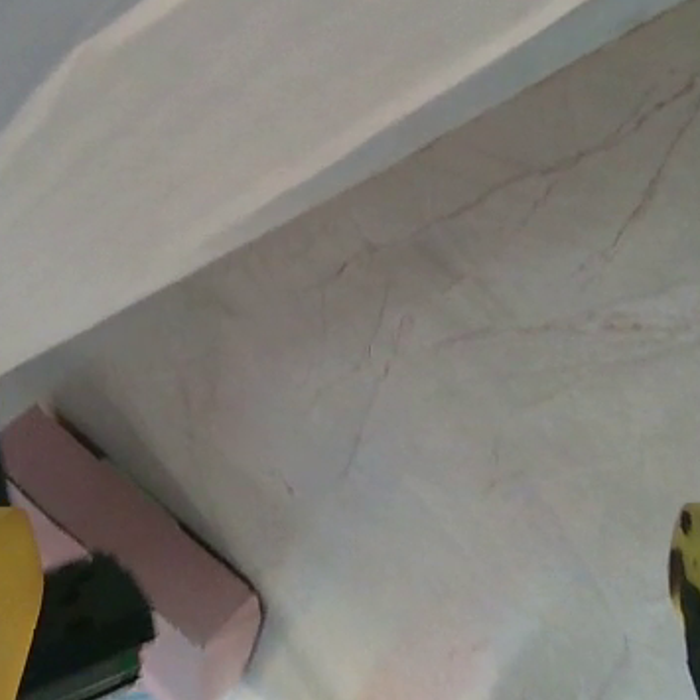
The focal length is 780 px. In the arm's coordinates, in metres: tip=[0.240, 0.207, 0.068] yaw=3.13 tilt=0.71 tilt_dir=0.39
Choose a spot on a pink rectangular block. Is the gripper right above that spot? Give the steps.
Pink rectangular block: pixel (142, 557)
Where the gripper would land: (565, 285)
Offset right in the picture ≈ -0.138 m
Offset up in the picture ≈ -0.220 m
Picture right, in the arm's axes = (cos(yaw), sin(yaw)) = (cos(3.13), sin(3.13)) = (-1.000, 0.012)
Picture up, in the arm's axes = (-sin(yaw), cos(yaw)) = (-0.012, -1.000)
Move = offset right × picture right + offset up × picture up = -0.138 × (-1.000, 0.012) + (-0.220) × (-0.012, -1.000) = (0.141, 0.218) m
Target = tip + move = (0.240, 0.207) + (0.141, 0.218) = (0.381, 0.425) m
Distance to move = √(0.141² + 0.218²) = 0.260 m
Lined up (within 0.02 m)? 0.260 ≥ 0.02, so no
